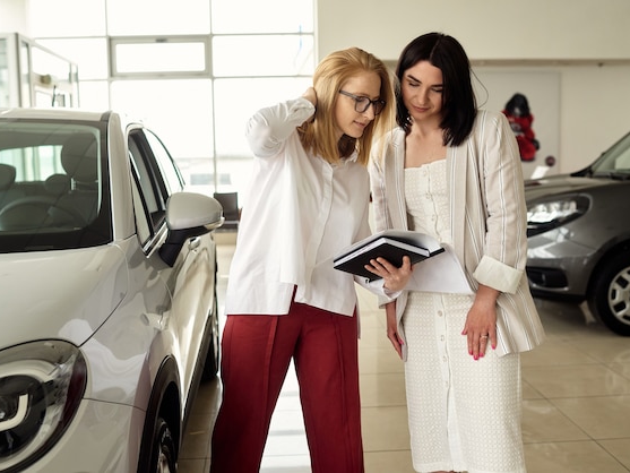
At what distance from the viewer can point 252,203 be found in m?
1.77

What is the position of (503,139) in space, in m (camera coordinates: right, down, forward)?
(0.47, -0.24, 1.73)

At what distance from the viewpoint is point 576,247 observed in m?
4.43

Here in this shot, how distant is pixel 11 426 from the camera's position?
3.70 ft

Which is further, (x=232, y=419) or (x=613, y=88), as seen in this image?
(x=613, y=88)

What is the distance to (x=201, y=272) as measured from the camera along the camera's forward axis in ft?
9.27

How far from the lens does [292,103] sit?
1.66 meters

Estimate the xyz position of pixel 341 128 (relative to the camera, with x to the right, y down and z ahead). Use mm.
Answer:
(67, -279, 1789)

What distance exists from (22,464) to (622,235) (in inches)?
160

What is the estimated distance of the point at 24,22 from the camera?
9.98 meters

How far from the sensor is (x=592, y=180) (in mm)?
4884

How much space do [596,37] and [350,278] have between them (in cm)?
922

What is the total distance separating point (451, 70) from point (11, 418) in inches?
48.5

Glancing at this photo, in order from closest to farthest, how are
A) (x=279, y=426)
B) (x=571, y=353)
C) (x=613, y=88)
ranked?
(x=279, y=426) → (x=571, y=353) → (x=613, y=88)

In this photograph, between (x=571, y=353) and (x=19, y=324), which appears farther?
(x=571, y=353)

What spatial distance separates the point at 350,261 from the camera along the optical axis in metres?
1.66

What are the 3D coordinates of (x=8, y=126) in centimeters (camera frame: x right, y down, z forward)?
(-95, -34, 214)

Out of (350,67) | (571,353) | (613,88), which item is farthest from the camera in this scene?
(613,88)

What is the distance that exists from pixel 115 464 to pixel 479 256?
1.01 metres

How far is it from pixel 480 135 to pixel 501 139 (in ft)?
0.18

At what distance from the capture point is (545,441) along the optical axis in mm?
2903

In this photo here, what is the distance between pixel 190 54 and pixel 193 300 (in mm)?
8691

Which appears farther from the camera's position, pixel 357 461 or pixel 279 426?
pixel 279 426
